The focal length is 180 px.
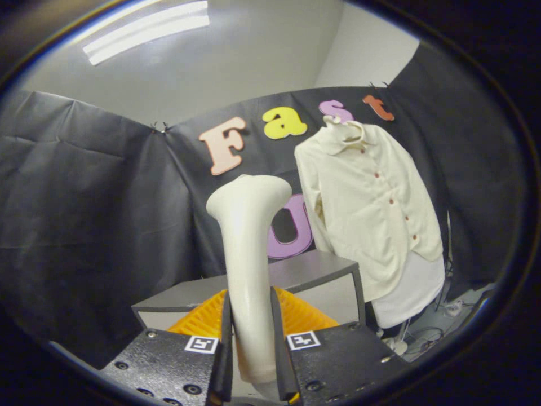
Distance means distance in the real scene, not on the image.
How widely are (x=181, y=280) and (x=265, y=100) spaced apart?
3.883 feet

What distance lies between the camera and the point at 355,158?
20.63 inches

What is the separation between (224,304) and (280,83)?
2803 millimetres

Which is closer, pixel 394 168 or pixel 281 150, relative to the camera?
pixel 394 168

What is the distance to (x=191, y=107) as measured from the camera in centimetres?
190.3

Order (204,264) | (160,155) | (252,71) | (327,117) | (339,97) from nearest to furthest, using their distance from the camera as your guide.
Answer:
(327,117) → (204,264) → (160,155) → (339,97) → (252,71)

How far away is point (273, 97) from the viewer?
990 mm

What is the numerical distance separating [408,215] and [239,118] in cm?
93.8

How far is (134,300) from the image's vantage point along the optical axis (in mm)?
396

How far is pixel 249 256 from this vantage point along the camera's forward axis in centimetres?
13.5

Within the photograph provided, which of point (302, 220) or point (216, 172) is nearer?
point (302, 220)

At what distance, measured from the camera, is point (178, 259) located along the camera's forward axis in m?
0.603

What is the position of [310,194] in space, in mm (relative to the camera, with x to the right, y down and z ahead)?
(111, -26, 505)

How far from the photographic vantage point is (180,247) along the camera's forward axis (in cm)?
63.4

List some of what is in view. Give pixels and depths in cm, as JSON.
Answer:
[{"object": "cream shirt", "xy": [372, 208], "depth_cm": 47.3}, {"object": "orange ribbed basket", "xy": [307, 316], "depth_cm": 9.1}, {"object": "grey table", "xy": [315, 270], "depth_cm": 34.5}, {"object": "garment steamer", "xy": [248, 265], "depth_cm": 13.1}]

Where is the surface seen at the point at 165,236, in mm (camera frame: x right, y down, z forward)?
(-400, 146, 618)

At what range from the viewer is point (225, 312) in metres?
0.097

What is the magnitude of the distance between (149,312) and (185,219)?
1.642 ft
